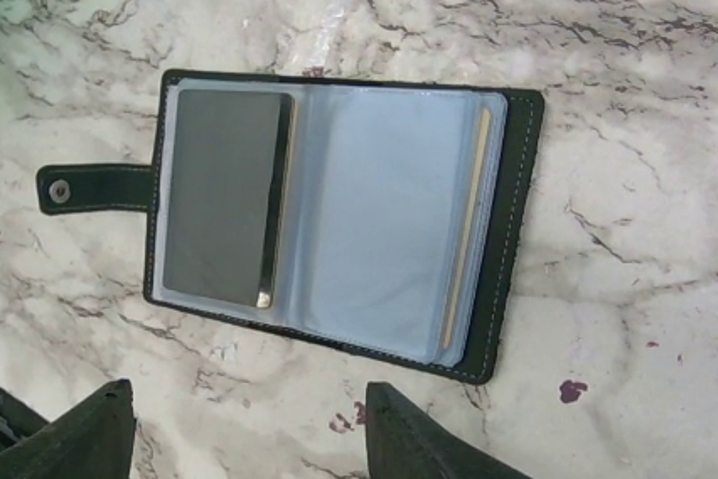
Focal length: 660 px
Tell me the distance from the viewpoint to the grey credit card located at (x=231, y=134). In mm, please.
269 mm
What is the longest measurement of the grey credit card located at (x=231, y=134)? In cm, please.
8.5 cm
